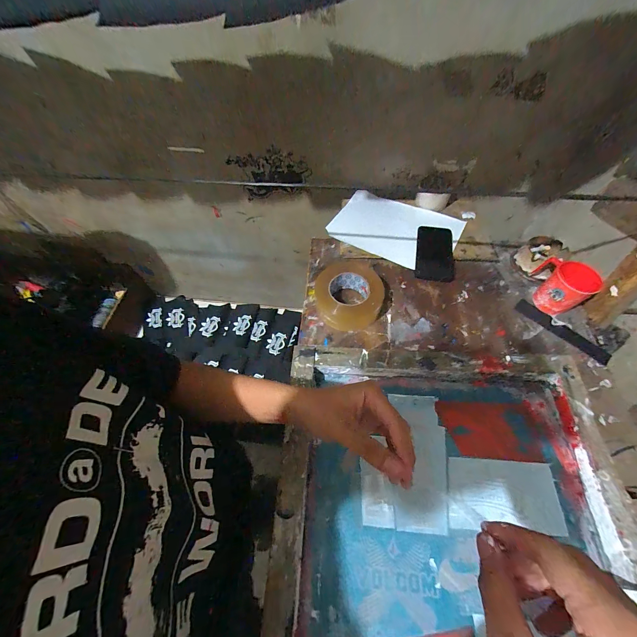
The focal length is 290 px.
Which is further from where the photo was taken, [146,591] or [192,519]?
[192,519]

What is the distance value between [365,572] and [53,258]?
1.617 meters

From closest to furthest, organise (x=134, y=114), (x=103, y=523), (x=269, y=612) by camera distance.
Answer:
(x=103, y=523) → (x=269, y=612) → (x=134, y=114)

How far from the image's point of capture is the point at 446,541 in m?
0.389

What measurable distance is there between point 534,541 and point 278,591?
0.311 metres

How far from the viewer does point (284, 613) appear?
0.328 m

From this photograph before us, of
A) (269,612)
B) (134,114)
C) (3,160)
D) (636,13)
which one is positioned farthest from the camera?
(3,160)

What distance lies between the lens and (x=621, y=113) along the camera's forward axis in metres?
0.622

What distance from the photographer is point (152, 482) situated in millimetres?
257

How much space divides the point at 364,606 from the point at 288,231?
919 mm

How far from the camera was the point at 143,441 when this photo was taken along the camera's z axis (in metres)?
0.277

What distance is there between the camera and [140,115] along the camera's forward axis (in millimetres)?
739

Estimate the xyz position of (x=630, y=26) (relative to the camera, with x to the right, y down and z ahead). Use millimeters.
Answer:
(560, -524, 513)

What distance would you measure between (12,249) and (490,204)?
1814mm

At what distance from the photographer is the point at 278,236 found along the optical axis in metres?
1.004

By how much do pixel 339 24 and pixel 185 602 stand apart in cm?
91.0

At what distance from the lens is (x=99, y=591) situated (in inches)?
7.56

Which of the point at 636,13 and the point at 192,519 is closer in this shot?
the point at 192,519

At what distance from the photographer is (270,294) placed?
4.187ft

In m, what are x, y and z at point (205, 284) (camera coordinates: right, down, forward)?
(-0.516, -0.155, 1.307)

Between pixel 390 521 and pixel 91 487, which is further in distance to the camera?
pixel 390 521

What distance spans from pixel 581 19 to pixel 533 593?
840 millimetres

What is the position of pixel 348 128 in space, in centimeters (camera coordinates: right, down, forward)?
(7.3, -47.0, 70.7)
